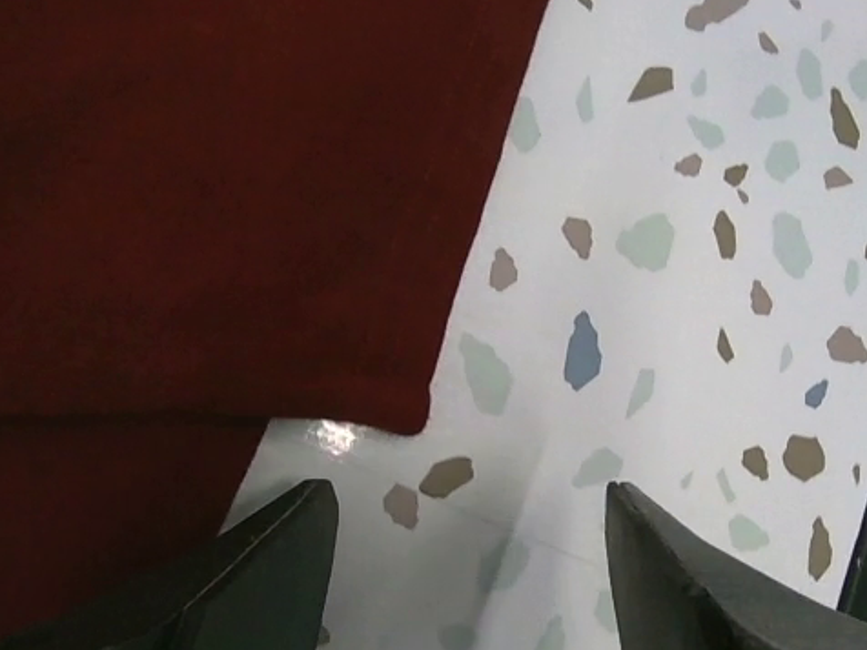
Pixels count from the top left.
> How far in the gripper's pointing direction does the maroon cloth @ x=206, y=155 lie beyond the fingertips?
around 43 millimetres
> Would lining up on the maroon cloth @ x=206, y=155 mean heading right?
no
